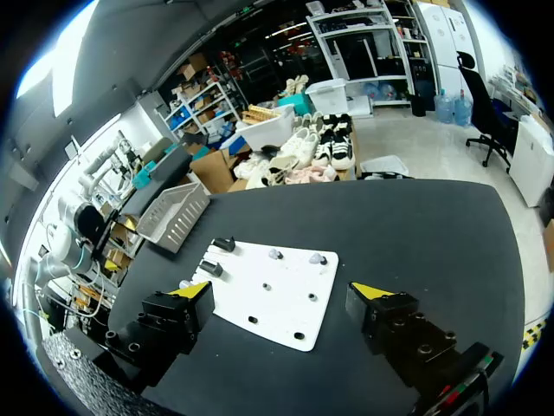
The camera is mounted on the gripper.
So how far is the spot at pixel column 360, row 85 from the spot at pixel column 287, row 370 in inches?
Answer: 127.6 inches
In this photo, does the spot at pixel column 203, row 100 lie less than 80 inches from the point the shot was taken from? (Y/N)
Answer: N
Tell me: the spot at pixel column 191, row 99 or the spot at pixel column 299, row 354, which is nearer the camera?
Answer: the spot at pixel column 299, row 354
